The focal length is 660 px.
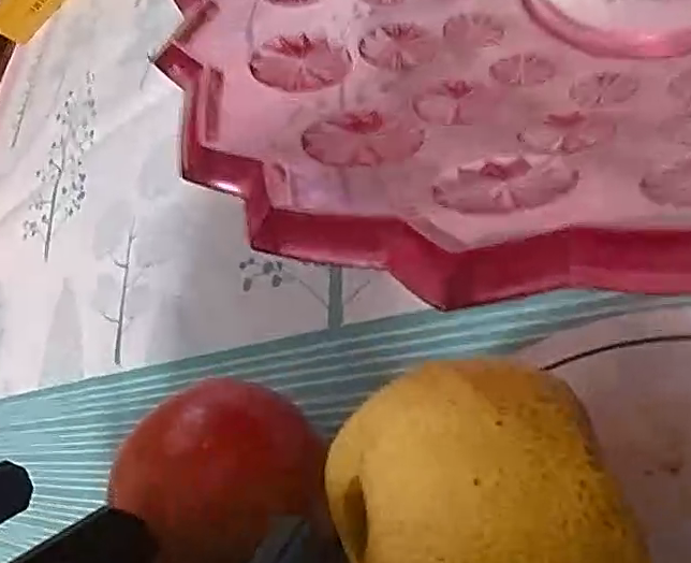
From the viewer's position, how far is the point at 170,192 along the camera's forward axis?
28.8 centimetres

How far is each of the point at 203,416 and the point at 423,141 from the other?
0.276 feet

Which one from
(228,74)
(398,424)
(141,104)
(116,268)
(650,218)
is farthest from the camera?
(141,104)

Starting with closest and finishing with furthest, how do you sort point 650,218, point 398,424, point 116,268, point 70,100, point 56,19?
point 650,218 → point 398,424 → point 116,268 → point 70,100 → point 56,19

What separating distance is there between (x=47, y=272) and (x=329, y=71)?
250 millimetres

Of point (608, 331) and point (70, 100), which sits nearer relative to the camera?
point (608, 331)

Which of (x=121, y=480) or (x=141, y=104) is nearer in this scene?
(x=121, y=480)

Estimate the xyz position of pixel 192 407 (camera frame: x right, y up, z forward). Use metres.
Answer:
(-0.039, -0.030, 0.161)

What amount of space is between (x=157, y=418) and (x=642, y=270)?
0.418ft

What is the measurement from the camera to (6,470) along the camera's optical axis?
0.681ft

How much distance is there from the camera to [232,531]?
0.482 ft

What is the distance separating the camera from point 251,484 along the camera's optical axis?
15.0 cm

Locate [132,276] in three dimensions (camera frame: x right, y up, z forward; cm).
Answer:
(-9.8, 0.4, 29.0)

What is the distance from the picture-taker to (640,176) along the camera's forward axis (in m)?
0.10

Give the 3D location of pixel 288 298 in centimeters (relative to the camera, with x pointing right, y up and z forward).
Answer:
(-1.9, -0.5, 22.0)

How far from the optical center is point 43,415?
32.2 cm

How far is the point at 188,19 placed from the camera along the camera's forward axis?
18.5 centimetres

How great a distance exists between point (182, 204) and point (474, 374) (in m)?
0.20

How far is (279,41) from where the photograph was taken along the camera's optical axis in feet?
0.61

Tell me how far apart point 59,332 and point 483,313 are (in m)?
0.25

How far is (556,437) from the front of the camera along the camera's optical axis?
0.325 feet

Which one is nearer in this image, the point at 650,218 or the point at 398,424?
the point at 650,218

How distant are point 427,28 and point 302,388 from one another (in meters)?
0.12
